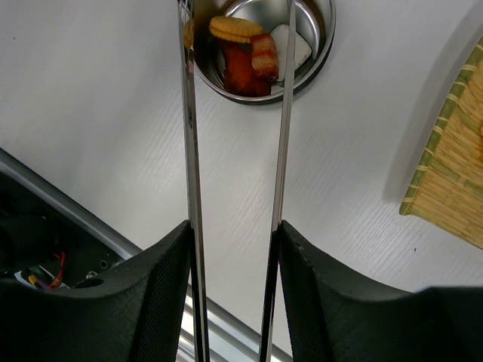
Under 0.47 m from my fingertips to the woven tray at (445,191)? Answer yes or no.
yes

